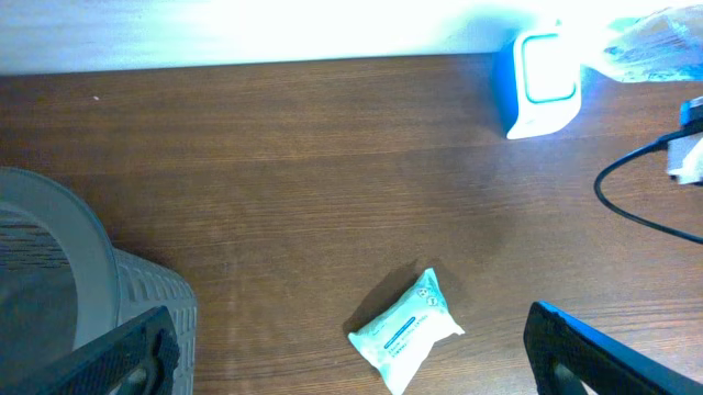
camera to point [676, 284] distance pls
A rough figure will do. 48 centimeters
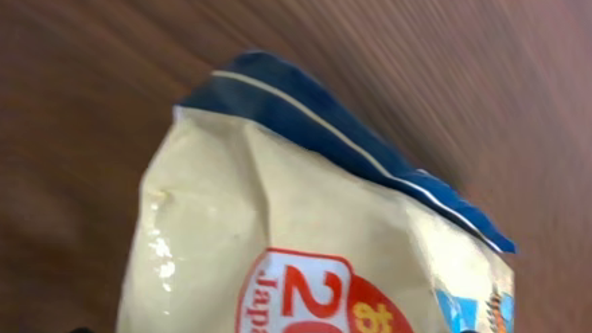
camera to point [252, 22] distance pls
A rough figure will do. 12 centimeters
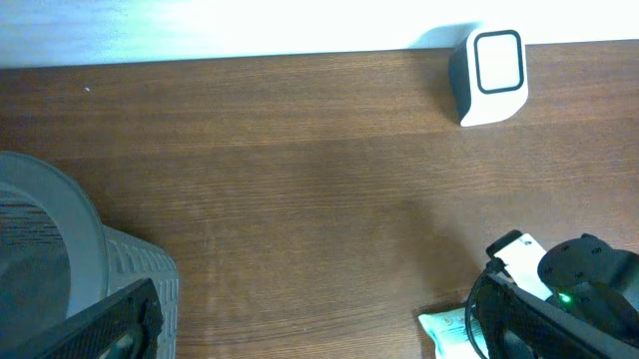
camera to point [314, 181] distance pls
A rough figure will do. 48 centimeters
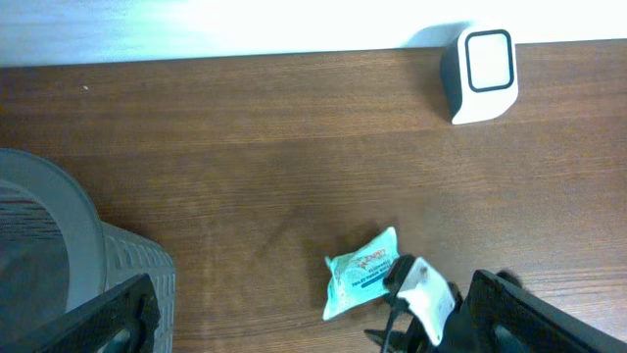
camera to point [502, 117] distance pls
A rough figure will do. 52 centimeters
